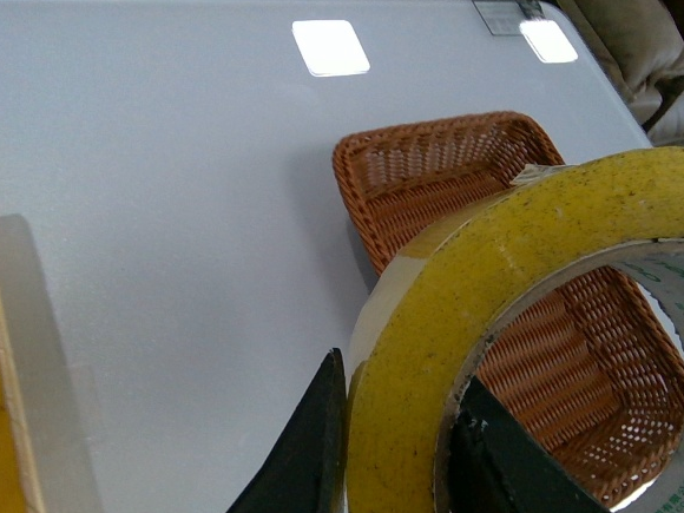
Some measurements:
How far off is the spot at pixel (683,216) from the tape at (474,275) (millimeters)? Use a full sentence.
Answer:
From the tape at (474,275) to the spot at pixel (683,216) it is 37 mm.
How far does the camera sit from the basket at (439,169) (millimeters)? Use a full sentence.
Answer:
The distance between the lens and the basket at (439,169) is 485 mm.
What is the distance between the camera and the tape at (474,275) (millimeters)? Use a full sentence.
Answer:
Relative to the camera, the tape at (474,275) sits at a depth of 78 mm.
Any idea how far the basket at (439,169) is from the spot at pixel (256,228) (millimeters)? Use a full sentence.
Answer:
A string stretched from the basket at (439,169) to the spot at pixel (256,228) would measure 196 mm.
Looking at this photo, what's the depth of the spot at pixel (525,225) (millimeters)? Use a full sentence.
Answer:
The camera sees the spot at pixel (525,225) at a depth of 79 mm.
What's the depth to the spot at pixel (203,63) (millimeters)? Use a full sentence.
Answer:
From the viewpoint of this photo, the spot at pixel (203,63) is 509 mm away.
ok so the spot at pixel (256,228) and the spot at pixel (251,374), which one is further away from the camera in this shot
Use a full sentence.
Answer:
Between the spot at pixel (256,228) and the spot at pixel (251,374), the object deeper in the scene is the spot at pixel (256,228).
